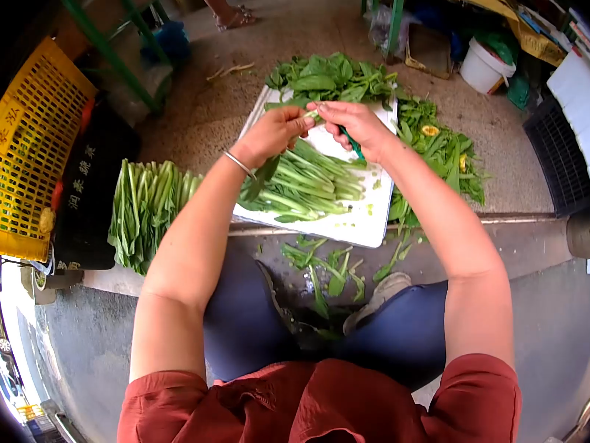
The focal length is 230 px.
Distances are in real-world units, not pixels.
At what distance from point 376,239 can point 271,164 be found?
0.960 ft

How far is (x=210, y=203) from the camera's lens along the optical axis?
0.25 m

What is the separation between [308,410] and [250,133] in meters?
0.33

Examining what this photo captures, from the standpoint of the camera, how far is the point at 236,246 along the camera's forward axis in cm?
72.2

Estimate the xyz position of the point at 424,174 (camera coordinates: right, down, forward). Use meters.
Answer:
(0.161, -0.060, 0.247)

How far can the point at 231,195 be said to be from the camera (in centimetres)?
27.1

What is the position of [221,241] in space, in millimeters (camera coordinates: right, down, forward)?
(-89, 23, 267)

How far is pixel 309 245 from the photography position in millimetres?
677

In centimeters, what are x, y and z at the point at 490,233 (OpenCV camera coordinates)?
(73.4, 3.5, 61.7)

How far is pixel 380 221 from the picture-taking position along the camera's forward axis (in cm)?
50.0

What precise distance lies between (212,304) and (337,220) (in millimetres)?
335

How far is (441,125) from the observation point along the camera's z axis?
59.8cm

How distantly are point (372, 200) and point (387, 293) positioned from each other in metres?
0.26

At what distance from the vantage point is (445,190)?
0.763 feet

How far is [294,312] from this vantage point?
0.72 meters

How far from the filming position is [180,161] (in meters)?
0.67

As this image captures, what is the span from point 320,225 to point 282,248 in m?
0.21
